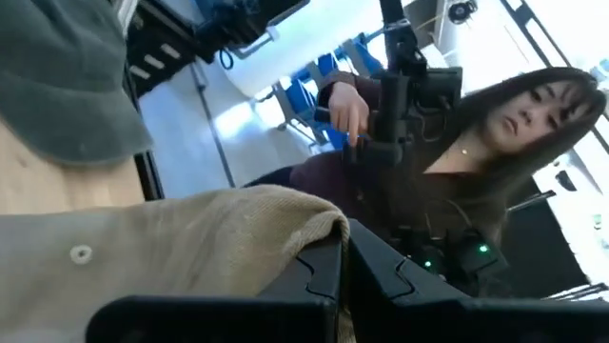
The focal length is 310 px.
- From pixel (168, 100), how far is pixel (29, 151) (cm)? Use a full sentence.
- Pixel (29, 151) lies at a distance from pixel (168, 100) of about 189.9 centimeters.
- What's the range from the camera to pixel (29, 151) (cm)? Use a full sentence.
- From the lens, pixel (29, 151) is about 28.2 centimeters away.
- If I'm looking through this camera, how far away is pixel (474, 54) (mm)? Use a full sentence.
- The camera is separated from pixel (474, 54) by 4296 millimeters.
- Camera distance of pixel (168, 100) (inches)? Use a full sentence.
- In this image, the depth of pixel (168, 100) is roughly 79.0 inches.
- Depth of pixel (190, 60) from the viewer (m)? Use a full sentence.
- Seen from the camera, pixel (190, 60) lies at a depth of 0.692 meters.
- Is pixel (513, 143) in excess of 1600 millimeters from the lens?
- No
